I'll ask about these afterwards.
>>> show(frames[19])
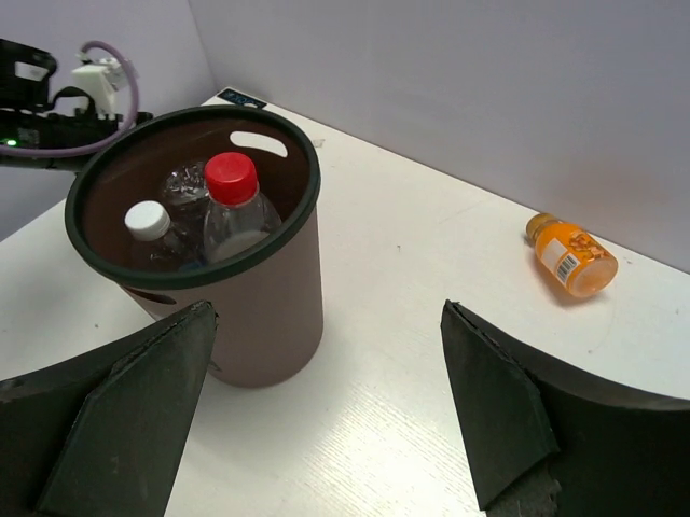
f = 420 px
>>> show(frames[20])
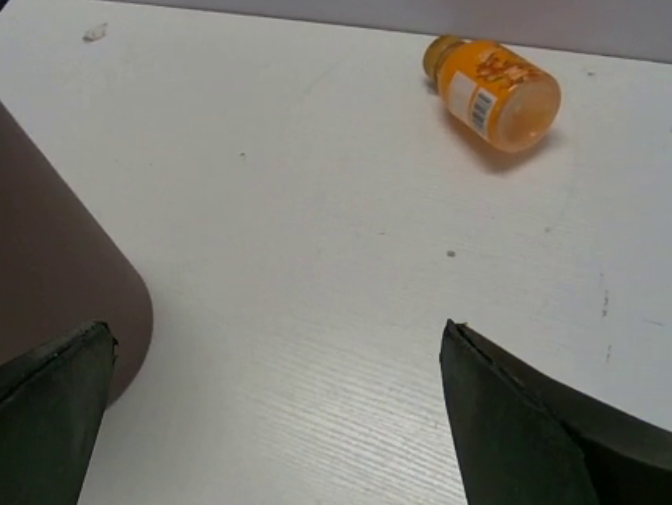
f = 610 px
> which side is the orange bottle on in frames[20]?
right
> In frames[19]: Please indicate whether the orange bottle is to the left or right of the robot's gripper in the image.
right
